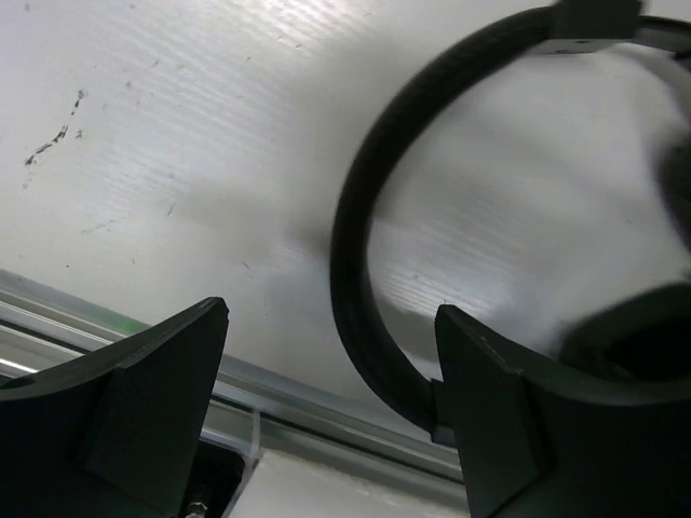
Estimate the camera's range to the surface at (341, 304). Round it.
approx. 16 centimeters

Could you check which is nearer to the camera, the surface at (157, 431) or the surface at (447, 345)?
the surface at (157, 431)

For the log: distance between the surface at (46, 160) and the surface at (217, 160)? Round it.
approx. 7 centimeters

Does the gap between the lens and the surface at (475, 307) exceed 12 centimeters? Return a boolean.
true

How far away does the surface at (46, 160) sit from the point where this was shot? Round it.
approx. 16 centimeters

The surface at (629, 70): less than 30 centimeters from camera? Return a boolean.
true

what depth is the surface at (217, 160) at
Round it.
approx. 17 centimeters

